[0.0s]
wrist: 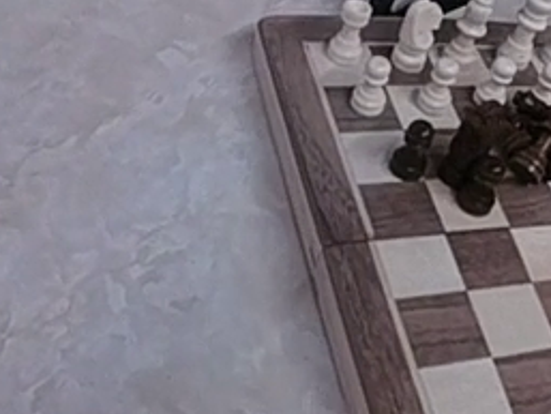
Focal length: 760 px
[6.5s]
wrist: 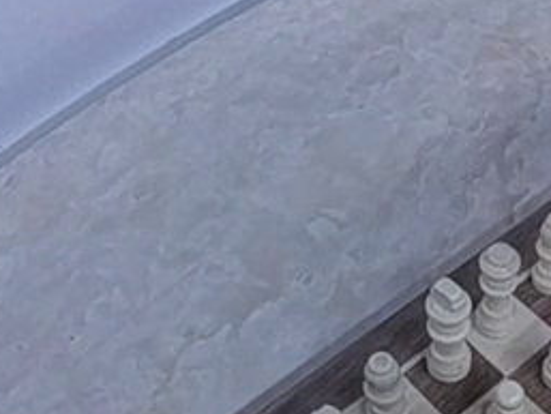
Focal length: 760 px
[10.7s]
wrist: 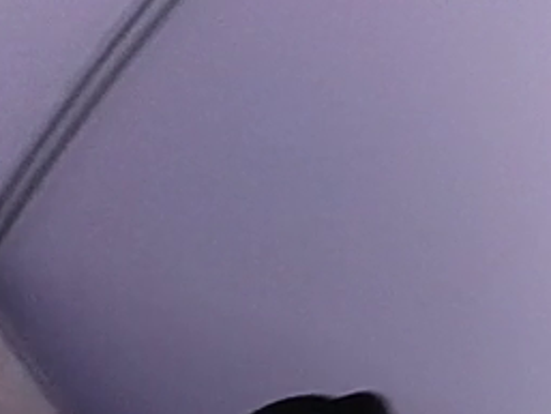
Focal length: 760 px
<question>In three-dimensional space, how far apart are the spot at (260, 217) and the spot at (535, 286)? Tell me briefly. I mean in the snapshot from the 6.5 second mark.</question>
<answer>15.4 centimetres</answer>
